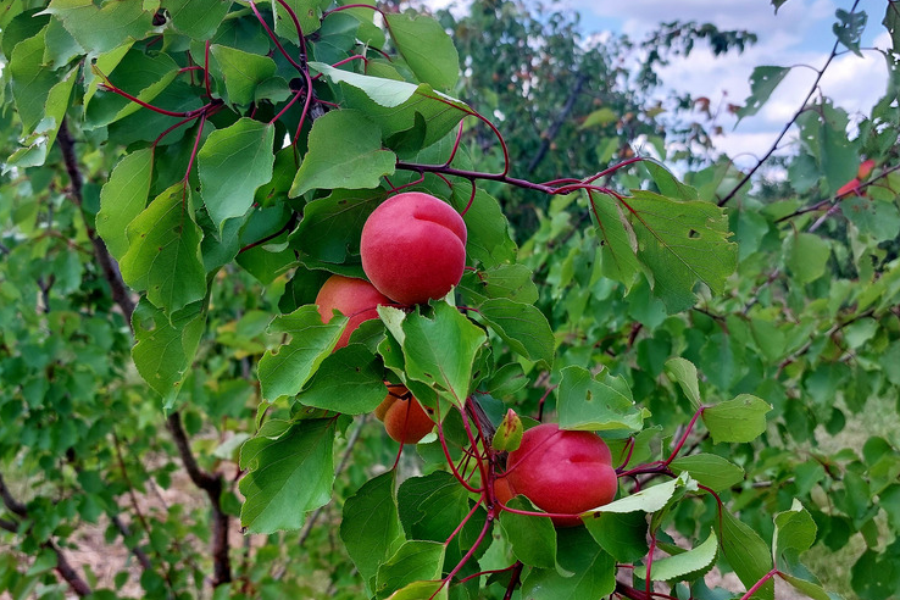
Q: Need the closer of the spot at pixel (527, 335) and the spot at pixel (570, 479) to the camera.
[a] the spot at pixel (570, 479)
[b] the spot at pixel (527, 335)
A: a
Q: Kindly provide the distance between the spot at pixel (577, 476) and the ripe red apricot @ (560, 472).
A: 0.7 cm.
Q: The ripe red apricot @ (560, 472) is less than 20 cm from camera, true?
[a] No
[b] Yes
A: a
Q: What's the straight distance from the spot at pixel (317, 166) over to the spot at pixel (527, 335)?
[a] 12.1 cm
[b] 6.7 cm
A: a
